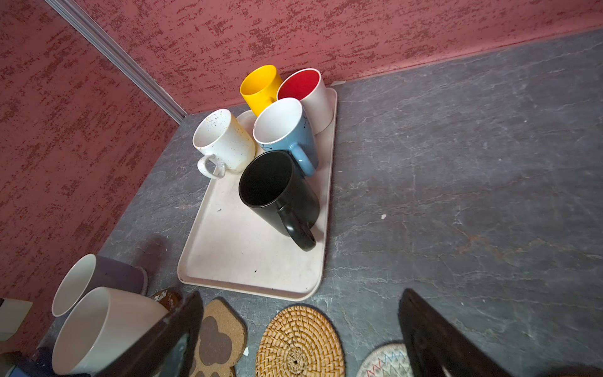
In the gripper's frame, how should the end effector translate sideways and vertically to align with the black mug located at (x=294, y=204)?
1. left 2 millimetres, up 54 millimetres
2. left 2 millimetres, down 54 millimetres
2
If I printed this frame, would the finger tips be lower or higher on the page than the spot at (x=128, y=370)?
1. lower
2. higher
2
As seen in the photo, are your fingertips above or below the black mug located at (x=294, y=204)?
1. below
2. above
1
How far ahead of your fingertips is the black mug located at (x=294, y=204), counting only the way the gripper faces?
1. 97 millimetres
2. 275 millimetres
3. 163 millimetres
3
